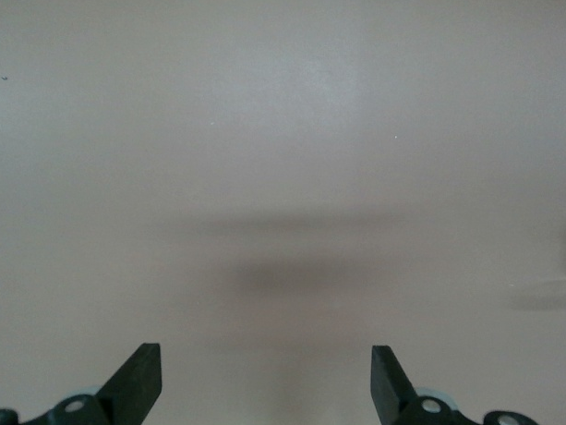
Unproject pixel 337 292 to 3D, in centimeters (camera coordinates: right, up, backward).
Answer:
(9.0, -13.2, -58.6)

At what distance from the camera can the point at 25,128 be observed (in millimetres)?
555

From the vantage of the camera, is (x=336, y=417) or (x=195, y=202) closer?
(x=195, y=202)

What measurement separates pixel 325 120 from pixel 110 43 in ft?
1.093

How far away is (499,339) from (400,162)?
351 millimetres

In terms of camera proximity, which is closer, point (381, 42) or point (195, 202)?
point (381, 42)

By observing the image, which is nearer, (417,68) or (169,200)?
(417,68)

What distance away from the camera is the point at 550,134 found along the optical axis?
1.717ft

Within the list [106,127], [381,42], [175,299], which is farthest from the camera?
[175,299]

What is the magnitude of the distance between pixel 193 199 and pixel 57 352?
1.236 ft

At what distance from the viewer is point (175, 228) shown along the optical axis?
0.577 meters

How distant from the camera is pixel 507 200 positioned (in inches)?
21.48

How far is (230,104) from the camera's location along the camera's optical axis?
53.5 centimetres

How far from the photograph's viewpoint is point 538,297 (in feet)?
1.883

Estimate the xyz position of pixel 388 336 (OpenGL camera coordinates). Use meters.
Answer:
(0.178, -0.210, -0.598)

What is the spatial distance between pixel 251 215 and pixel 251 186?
0.047m

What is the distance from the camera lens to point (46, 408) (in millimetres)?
653

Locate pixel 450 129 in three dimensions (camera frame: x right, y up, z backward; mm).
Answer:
(250, 123, -529)

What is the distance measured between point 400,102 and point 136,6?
0.404 m

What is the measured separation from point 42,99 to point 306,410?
0.669m

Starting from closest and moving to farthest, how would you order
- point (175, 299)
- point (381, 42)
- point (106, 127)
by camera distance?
point (381, 42) < point (106, 127) < point (175, 299)

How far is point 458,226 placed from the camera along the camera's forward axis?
557 mm

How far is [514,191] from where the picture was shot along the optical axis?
1.779ft
